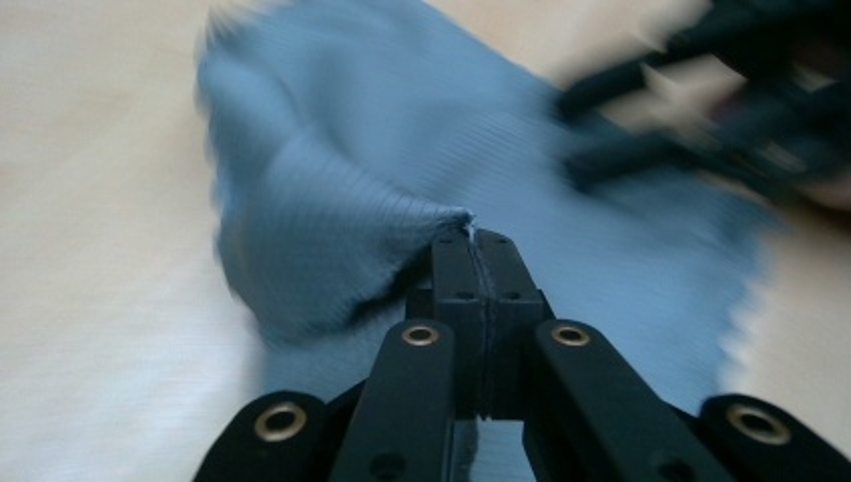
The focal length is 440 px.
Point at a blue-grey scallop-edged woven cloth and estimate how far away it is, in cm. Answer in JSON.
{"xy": [392, 141], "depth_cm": 17.9}
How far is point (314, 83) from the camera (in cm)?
18.4
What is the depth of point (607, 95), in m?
0.175
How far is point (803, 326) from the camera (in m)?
0.163
